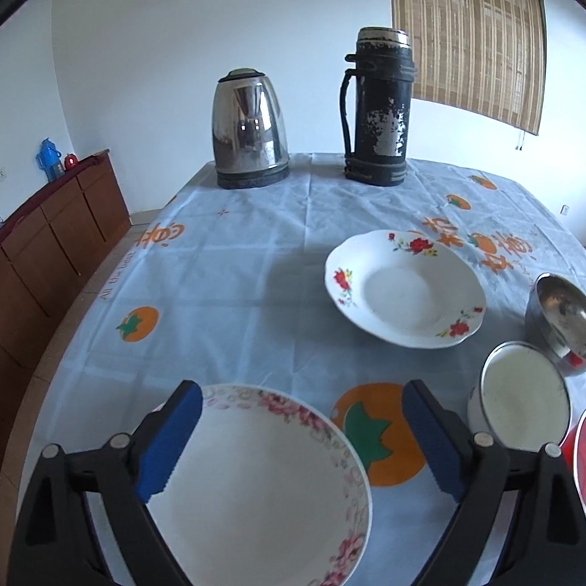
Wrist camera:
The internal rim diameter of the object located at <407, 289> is 6.4 inches.
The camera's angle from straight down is 45 degrees.
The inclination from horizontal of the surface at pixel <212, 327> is 0 degrees.
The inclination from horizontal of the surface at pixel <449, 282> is 33 degrees.
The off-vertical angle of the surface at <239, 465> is 85 degrees.
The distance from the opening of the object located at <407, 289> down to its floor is 1.1 inches.
